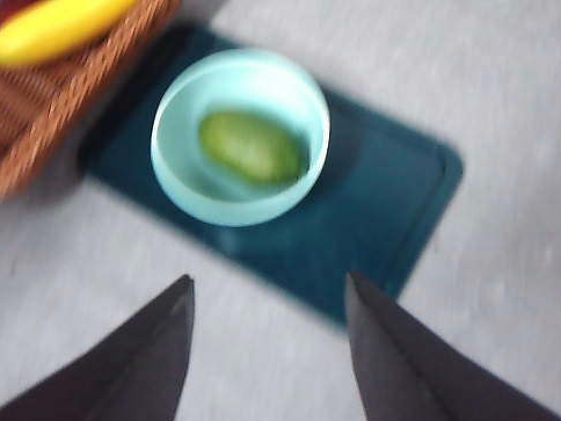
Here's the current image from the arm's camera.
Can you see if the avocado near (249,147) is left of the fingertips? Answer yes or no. Yes.
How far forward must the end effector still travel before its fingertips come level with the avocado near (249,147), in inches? 9
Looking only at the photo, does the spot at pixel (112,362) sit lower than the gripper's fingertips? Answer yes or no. Yes.
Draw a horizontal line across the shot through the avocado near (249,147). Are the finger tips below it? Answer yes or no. Yes.
